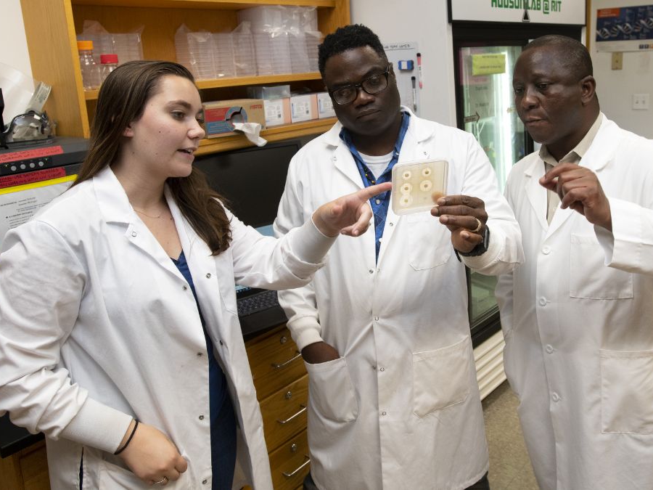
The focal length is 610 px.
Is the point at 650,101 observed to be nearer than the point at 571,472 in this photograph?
No

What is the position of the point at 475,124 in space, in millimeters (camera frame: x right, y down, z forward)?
(778, -628, 3174)

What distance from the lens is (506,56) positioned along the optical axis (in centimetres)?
315

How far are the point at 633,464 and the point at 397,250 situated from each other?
0.80 metres

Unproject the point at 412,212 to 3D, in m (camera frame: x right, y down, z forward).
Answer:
(0.20, -0.08, 1.44)

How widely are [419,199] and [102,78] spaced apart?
1252mm

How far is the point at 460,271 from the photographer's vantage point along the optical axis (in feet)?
5.75

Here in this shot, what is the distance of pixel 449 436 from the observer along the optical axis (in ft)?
5.73

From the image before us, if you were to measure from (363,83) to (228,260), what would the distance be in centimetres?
61

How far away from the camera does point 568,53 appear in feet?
5.00

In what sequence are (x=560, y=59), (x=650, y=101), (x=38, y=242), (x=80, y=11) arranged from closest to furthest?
(x=38, y=242) → (x=560, y=59) → (x=80, y=11) → (x=650, y=101)

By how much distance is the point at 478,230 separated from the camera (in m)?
1.43

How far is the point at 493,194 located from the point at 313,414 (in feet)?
2.73

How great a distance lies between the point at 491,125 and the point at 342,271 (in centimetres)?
200

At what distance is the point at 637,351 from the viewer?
1.47 metres

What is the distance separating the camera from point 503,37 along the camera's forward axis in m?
2.93

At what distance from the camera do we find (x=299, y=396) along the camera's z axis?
2236 mm

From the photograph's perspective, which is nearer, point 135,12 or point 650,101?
point 135,12

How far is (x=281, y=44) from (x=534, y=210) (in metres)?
1.38

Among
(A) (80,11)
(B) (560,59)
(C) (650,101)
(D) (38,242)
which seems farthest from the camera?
(C) (650,101)

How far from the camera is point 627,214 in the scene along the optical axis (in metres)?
1.27

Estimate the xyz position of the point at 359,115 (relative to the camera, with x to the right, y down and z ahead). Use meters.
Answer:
(0.09, -0.35, 1.68)

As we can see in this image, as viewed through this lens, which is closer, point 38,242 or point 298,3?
point 38,242
